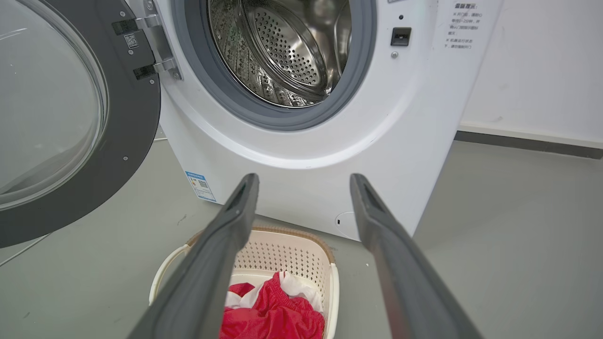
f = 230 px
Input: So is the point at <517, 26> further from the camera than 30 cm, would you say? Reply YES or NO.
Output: YES
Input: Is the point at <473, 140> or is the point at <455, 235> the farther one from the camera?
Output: the point at <473, 140>
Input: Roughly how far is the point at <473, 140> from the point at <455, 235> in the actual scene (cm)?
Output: 48.4 cm
